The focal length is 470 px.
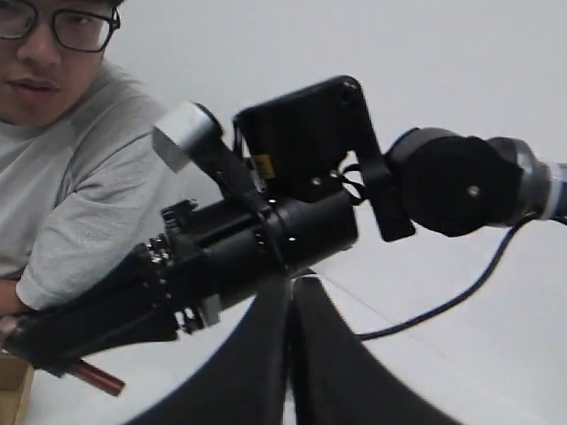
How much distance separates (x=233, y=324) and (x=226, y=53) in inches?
21.40

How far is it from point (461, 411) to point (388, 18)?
1.901ft

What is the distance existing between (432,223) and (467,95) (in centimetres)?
41.5

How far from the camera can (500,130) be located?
0.62m

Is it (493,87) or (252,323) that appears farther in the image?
(493,87)

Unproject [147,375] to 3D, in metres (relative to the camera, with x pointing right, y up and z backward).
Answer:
(-0.155, -0.186, -0.555)

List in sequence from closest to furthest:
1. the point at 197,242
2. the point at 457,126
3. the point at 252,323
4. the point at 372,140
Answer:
the point at 252,323 → the point at 197,242 → the point at 372,140 → the point at 457,126

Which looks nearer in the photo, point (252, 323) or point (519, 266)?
point (252, 323)

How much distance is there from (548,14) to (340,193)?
1.481 ft

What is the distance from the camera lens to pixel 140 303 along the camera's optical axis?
0.25 metres

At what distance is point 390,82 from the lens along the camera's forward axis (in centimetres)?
72.2

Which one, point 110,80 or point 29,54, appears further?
point 110,80

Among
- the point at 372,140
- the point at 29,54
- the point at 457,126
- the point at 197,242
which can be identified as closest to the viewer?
the point at 197,242

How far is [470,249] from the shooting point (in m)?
0.73

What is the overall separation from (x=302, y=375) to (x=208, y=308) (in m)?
0.17

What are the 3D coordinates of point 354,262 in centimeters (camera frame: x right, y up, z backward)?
(13.2, -9.3, -88.7)

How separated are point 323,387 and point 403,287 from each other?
0.79m

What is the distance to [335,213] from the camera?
277 millimetres

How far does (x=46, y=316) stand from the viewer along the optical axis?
0.807 ft

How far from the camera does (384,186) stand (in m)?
0.30

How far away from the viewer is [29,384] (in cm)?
44.1

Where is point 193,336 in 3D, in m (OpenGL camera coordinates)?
(-0.121, -0.168, -0.652)

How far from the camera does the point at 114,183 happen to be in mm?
548
